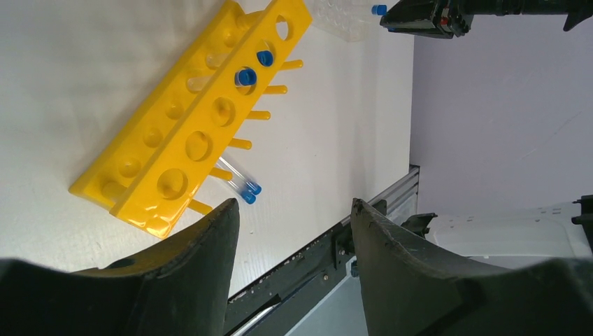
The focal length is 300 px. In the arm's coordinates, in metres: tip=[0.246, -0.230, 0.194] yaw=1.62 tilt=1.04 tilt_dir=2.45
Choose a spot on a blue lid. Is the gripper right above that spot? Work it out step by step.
Blue lid: at (264, 55)
Spot straight below the gripper: (192, 177)
Offset right in the image ≈ 0.068 m
Offset up in the image ≈ 0.090 m
Image right, in the arm's axes = (cos(yaw), sin(yaw)) = (cos(1.62), sin(1.62)) = (-0.049, 0.999)
Image up, in the arm's axes = (-sin(yaw), cos(yaw)) = (-0.999, -0.049)
Move = offset right × image right + offset up × image up = 0.068 × (-0.049, 0.999) + 0.090 × (-0.999, -0.049) = (-0.093, 0.064) m
Goal = tip + move = (0.246, -0.230) + (-0.093, 0.064) = (0.153, -0.166) m
Distance to move = √((-0.093)² + 0.064²) = 0.113 m
Lined up (within 0.02 m)? 0.113 ≥ 0.02, so no
